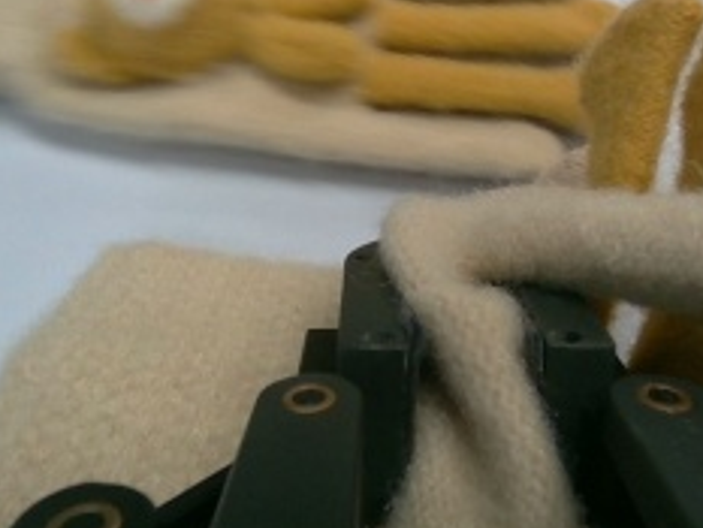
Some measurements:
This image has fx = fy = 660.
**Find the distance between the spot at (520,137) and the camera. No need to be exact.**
16 cm

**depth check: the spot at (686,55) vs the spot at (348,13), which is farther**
the spot at (348,13)

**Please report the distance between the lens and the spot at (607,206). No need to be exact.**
9 cm

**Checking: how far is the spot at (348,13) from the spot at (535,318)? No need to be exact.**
11 cm

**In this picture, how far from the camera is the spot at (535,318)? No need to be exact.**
8 cm

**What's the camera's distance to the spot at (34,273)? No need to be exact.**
15 cm

